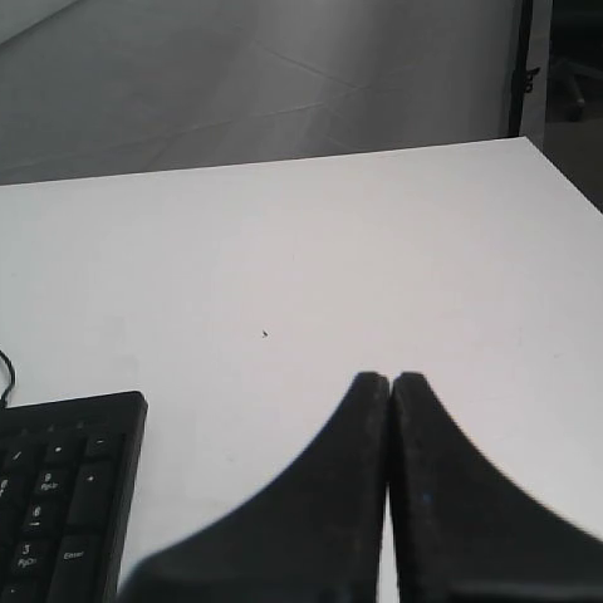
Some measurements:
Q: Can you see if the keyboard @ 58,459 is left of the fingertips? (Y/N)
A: Y
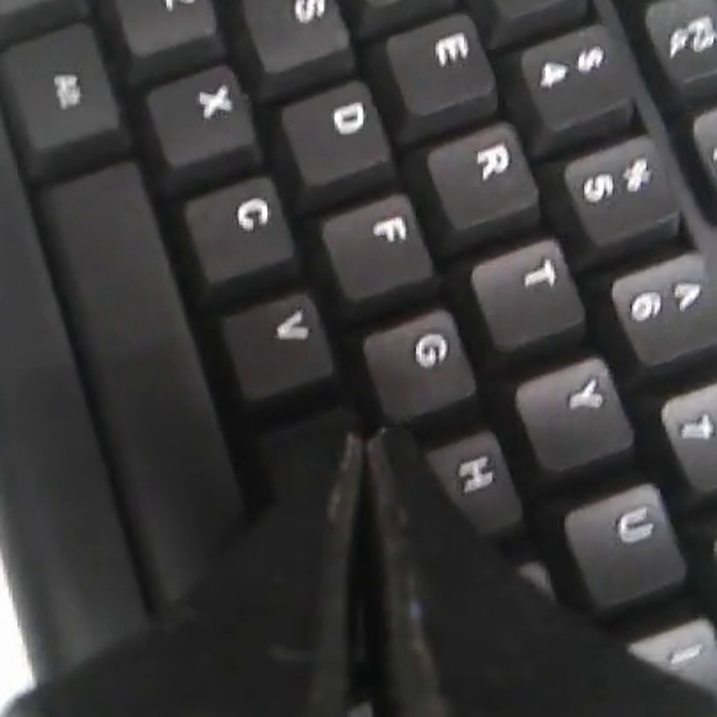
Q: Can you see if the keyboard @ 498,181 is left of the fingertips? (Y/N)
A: N
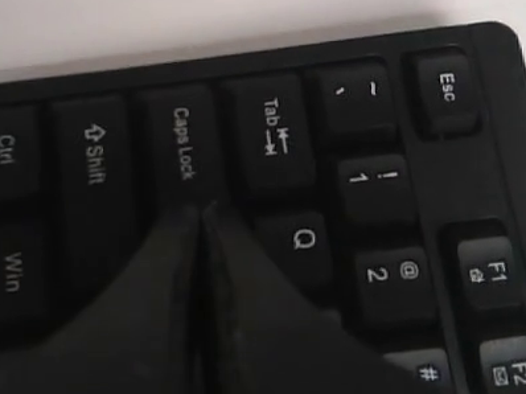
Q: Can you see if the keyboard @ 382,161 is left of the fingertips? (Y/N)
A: N
